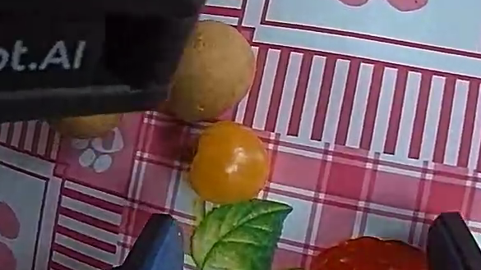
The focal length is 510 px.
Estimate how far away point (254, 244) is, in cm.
13.4
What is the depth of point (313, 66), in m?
0.14
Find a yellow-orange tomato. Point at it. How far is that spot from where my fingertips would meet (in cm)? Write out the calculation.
Where the fingertips would meet: pixel (307, 235), depth ≈ 12.9 cm
Yellow-orange tomato: pixel (231, 164), depth ≈ 12.1 cm
Ahead = object depth − fingertip depth = 12.1 − 12.9 = -0.8 cm
Right of the fingertips ≈ -1.8 cm
Down from the fingertips ≈ -2.0 cm
Total distance = √(ahead² + right² + down²) = √((-0.8)² + (-1.8)² + (-2.0)²) = 2.8 cm
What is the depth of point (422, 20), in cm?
13.6
